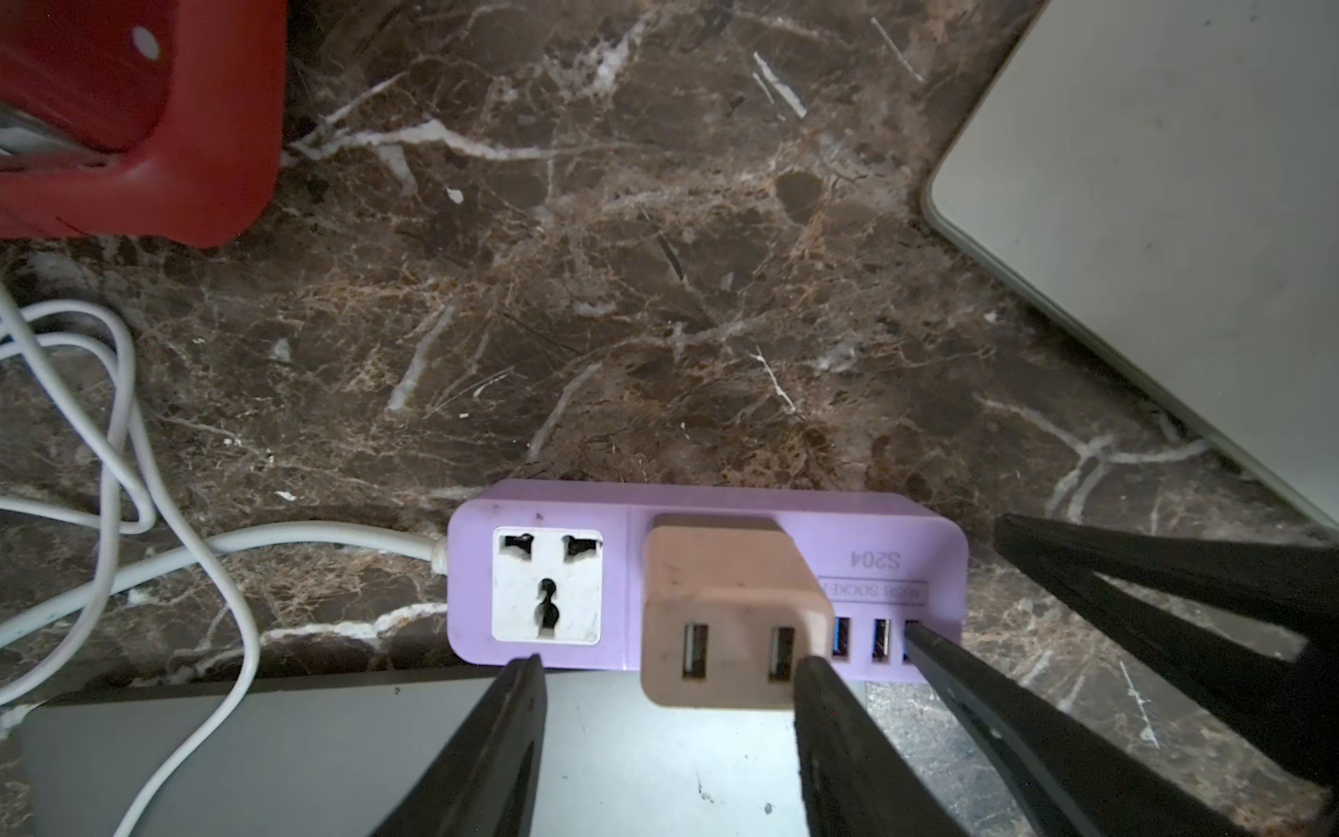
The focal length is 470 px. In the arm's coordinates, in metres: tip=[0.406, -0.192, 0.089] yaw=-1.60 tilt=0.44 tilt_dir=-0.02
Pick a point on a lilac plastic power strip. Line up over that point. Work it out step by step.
Lilac plastic power strip: at (623, 508)
Going straight down, the gripper lands at: (663, 678)
Error right in the image ≈ -0.012 m
Error up in the image ≈ 0.024 m
Image right, in the arm's axes = (cos(yaw), sin(yaw)) = (cos(-1.60), sin(-1.60)) = (-0.029, -1.000)
Image up, in the arm's axes = (-sin(yaw), cos(yaw)) = (1.000, -0.029)
Move = error right · image right + error up · image up = -0.012 · (-0.029, -1.000) + 0.024 · (1.000, -0.029) = (0.024, 0.011) m
Target = tip + move = (0.406, -0.192) + (0.024, 0.011) = (0.430, -0.181) m
Length of the move = √(0.024² + 0.011²) = 0.026 m
Lined up before moving (within 0.02 m)? 0.026 ≥ 0.02, so no
